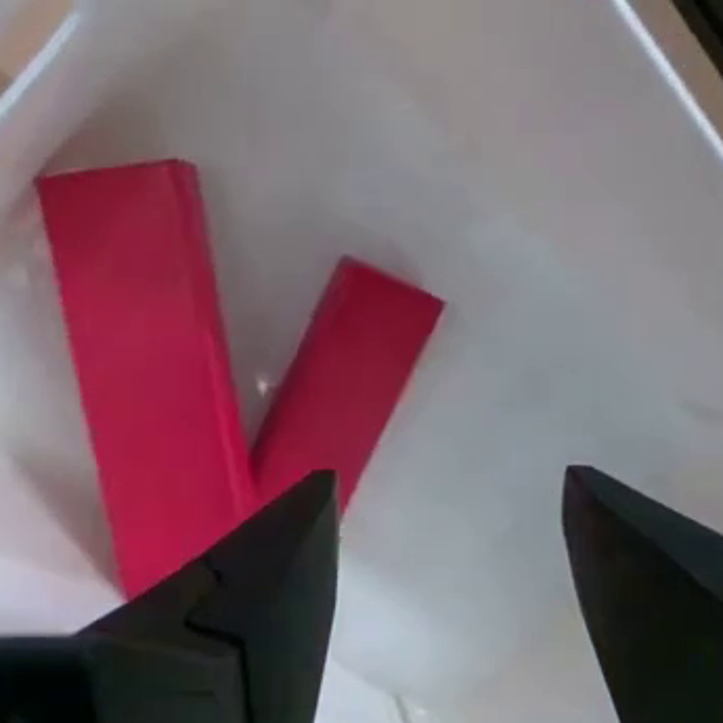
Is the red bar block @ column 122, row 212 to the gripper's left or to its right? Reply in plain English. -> Left, that's it.
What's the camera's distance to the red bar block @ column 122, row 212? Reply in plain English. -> 13.6 cm or so.
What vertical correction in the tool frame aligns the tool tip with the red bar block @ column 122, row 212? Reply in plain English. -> Looks like 3.9 cm up.
